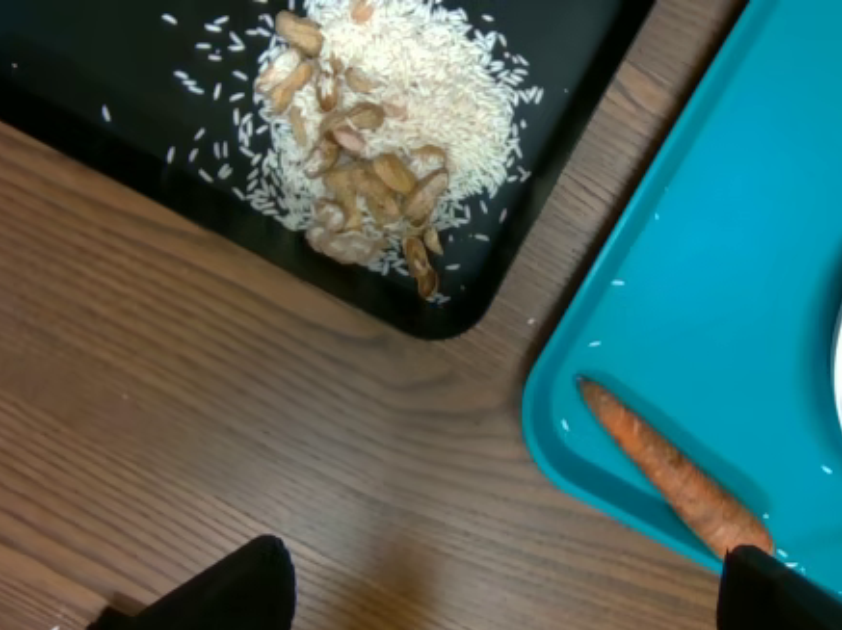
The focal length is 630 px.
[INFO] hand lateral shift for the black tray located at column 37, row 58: Left 20.4 centimeters.
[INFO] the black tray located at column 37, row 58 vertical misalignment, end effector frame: Up 6.7 centimeters.
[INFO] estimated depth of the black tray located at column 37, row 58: 26.9 centimeters.
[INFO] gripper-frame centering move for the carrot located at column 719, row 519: Right 9.9 centimeters, down 12.8 centimeters.
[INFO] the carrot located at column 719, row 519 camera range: 29.2 centimeters.
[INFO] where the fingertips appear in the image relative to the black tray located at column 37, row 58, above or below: Below.
